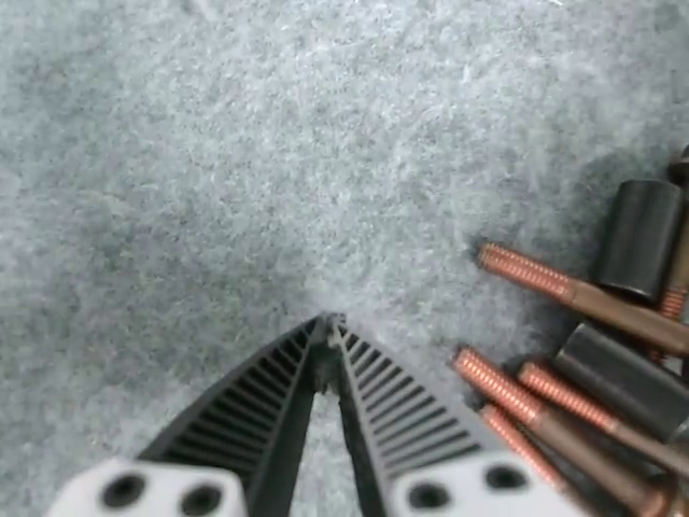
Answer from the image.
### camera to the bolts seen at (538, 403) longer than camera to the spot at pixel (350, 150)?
no

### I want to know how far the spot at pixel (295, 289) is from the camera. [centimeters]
16.0 cm

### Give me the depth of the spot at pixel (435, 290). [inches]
6.2 in

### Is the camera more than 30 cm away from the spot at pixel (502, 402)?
no

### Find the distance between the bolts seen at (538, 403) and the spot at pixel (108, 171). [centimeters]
15.9 cm

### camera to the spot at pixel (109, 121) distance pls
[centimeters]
17.2 cm

